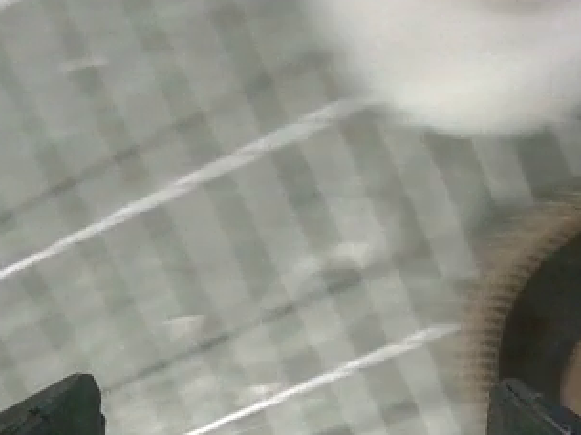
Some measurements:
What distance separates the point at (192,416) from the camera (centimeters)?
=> About 32.6 centimeters from the camera.
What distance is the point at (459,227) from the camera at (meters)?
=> Estimated at 0.302 meters.
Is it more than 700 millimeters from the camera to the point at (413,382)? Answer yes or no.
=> No.
